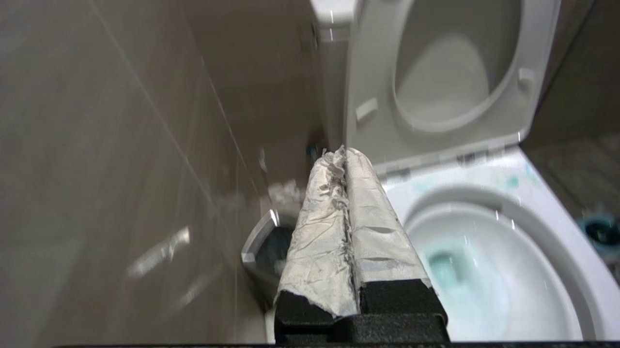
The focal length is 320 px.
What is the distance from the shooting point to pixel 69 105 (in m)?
0.329

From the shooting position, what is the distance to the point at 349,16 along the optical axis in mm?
538

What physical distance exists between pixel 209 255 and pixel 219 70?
563 mm

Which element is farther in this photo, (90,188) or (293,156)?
(293,156)

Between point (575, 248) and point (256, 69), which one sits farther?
point (256, 69)

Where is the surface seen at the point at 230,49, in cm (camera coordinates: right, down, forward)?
(-21.7, -36.6, 87.8)

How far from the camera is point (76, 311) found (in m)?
0.280

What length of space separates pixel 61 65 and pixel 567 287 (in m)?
0.832

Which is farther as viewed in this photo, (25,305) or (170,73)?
(170,73)

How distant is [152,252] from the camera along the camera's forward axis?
0.426m

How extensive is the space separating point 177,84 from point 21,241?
1.580 feet

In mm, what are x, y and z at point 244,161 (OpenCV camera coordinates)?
(-238, -69, 1182)

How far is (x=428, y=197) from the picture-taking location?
2.152 feet

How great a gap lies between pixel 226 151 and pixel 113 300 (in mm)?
674

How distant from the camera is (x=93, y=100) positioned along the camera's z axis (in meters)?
0.370

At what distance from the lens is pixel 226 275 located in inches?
27.26

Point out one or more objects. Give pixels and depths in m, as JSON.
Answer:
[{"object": "toilet bowl", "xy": [547, 217], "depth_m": 0.594}]

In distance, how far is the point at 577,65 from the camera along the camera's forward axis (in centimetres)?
88.8
